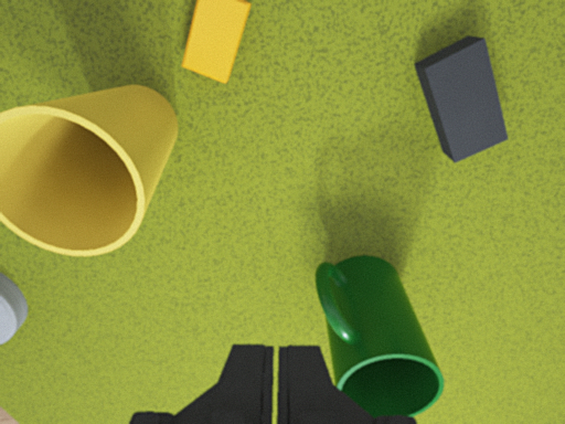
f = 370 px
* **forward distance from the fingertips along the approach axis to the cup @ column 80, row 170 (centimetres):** 14.5
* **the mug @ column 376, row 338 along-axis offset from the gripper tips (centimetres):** 10.8
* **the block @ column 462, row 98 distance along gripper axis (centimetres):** 17.5
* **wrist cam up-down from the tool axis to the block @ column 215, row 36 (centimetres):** 6.4 up
